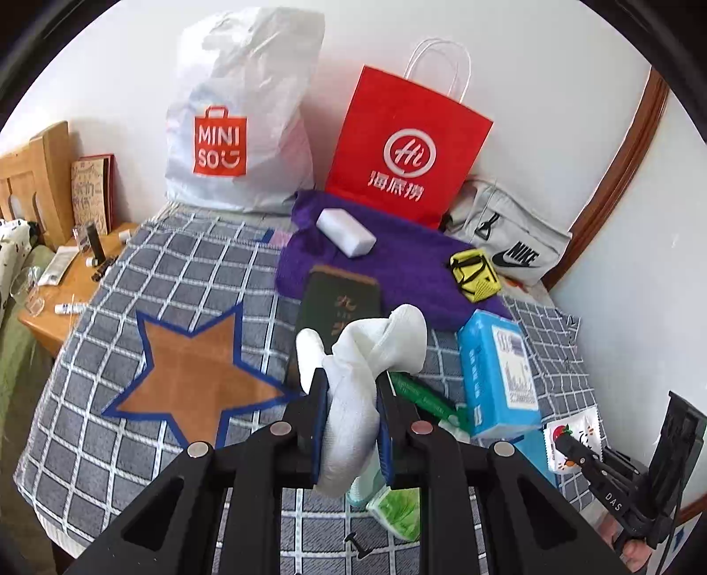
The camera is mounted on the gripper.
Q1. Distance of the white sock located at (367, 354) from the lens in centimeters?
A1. 12.2

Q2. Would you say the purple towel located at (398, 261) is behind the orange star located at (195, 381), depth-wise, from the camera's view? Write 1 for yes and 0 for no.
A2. 1

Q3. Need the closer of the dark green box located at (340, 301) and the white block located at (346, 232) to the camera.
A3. dark green box

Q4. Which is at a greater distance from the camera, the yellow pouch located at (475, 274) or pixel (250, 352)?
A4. yellow pouch located at (475, 274)

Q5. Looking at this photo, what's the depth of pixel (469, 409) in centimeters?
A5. 29.5

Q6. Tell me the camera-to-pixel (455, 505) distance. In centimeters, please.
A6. 4.6

